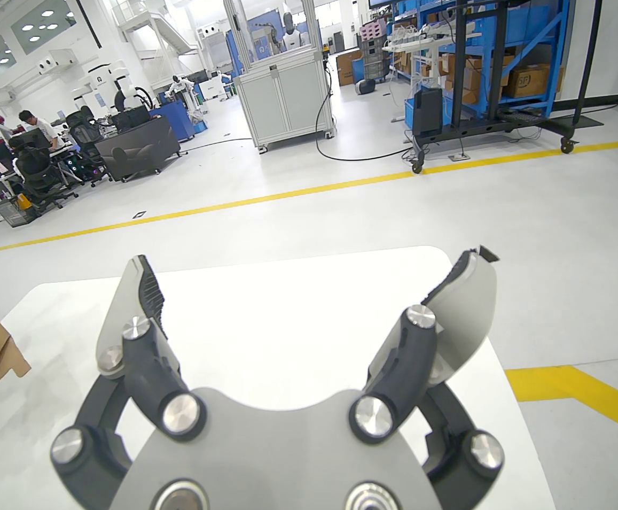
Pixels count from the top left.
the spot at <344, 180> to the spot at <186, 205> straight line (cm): 147
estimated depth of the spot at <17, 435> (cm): 32
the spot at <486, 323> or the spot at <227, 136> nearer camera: spot at <486, 323>
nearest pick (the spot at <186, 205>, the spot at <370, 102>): spot at <186, 205>
